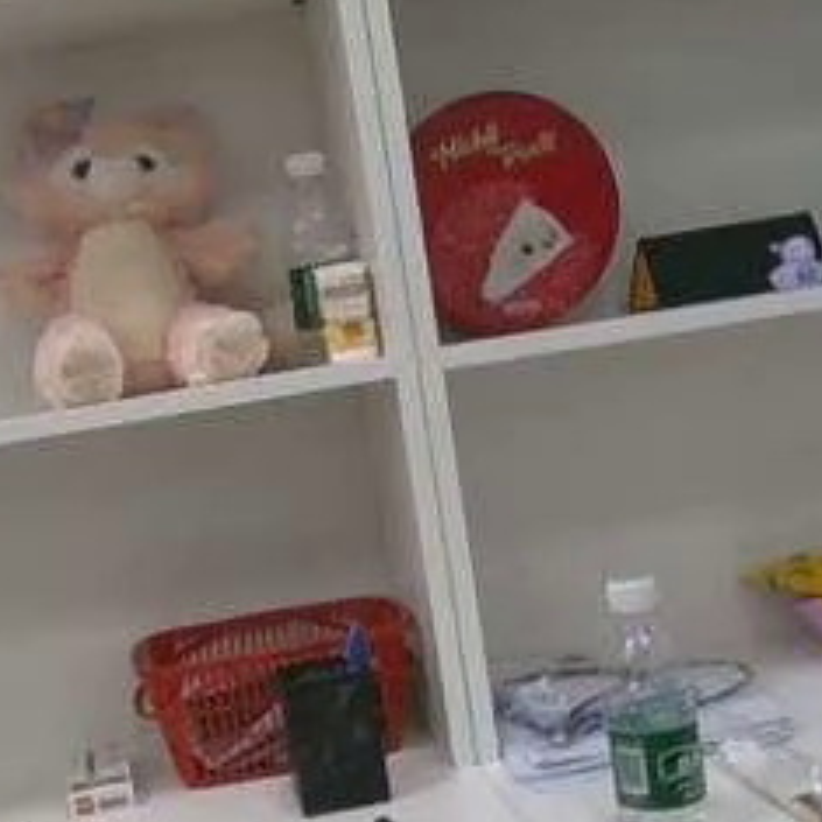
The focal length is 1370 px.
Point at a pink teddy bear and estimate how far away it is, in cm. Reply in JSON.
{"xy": [117, 190], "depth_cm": 118.0}
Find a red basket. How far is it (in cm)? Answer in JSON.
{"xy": [208, 697], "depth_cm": 117.6}
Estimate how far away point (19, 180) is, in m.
1.221
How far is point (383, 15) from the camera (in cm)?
105.6
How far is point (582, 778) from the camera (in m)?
1.066
